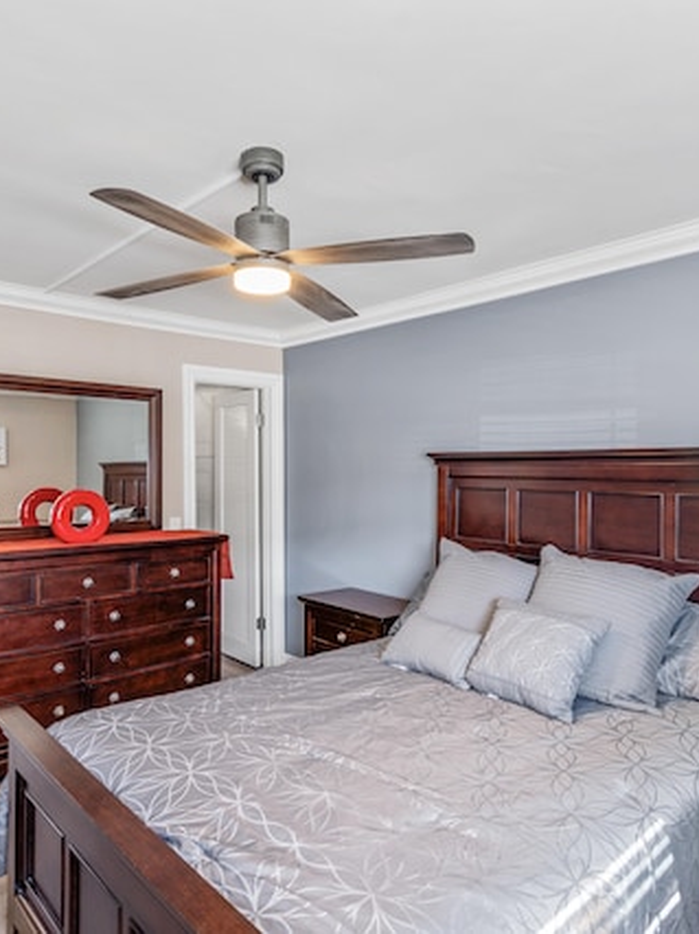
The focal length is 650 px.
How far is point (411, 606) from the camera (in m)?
3.197
